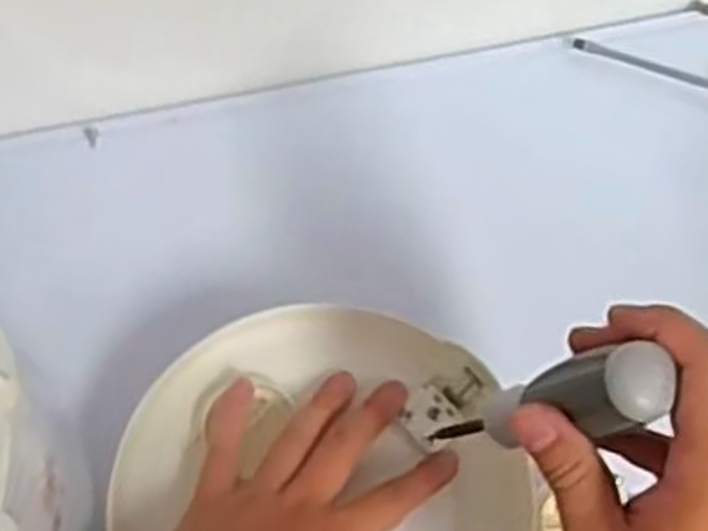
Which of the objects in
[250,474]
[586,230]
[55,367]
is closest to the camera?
[250,474]

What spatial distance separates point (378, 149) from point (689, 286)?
20.8 centimetres

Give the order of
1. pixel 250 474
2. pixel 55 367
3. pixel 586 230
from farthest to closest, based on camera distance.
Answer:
1. pixel 586 230
2. pixel 55 367
3. pixel 250 474

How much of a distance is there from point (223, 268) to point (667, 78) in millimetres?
299

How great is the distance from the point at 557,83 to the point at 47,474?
40.1cm

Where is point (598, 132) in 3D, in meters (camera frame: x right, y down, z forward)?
(0.152, -0.081, 0.704)

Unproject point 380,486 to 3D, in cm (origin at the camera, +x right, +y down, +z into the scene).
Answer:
(1.3, 11.0, 54.9)

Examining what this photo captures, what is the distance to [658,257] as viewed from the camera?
0.691 meters

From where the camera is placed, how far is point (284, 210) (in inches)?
27.29

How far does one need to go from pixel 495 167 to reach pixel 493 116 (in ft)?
0.103

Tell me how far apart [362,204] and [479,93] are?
0.103 m

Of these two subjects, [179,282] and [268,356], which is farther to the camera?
[179,282]

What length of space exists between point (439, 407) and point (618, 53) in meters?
0.273

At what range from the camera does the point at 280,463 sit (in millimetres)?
545

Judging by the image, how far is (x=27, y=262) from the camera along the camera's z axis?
2.113 feet

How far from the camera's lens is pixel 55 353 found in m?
0.631

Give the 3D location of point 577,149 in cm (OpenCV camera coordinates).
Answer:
(13.9, -7.1, 70.4)

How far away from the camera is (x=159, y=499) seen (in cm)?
56.6

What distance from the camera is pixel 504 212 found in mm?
704

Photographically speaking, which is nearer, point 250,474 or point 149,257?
point 250,474

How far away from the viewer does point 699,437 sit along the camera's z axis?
0.359 m

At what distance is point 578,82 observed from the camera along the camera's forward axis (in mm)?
710

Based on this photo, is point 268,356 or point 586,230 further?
point 586,230
